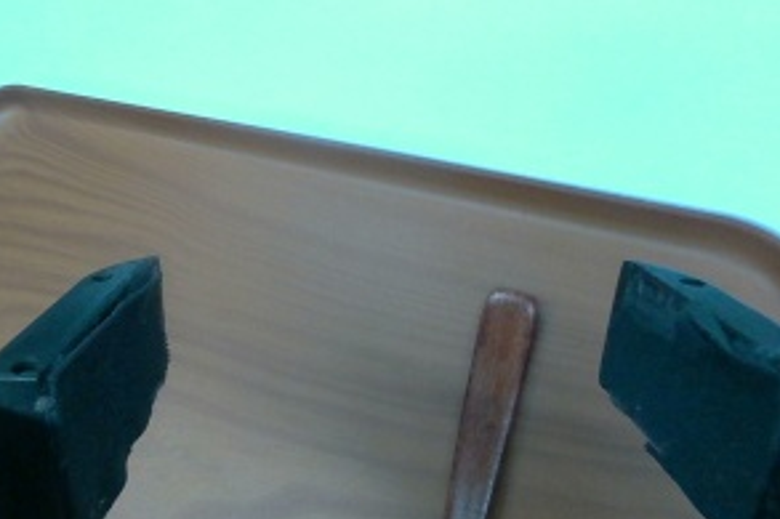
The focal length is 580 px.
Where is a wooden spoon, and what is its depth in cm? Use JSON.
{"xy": [504, 336], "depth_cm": 18.0}
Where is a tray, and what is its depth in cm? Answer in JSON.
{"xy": [336, 246], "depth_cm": 21.4}
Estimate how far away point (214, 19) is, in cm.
29.9
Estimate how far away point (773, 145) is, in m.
0.19
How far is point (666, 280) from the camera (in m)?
0.08
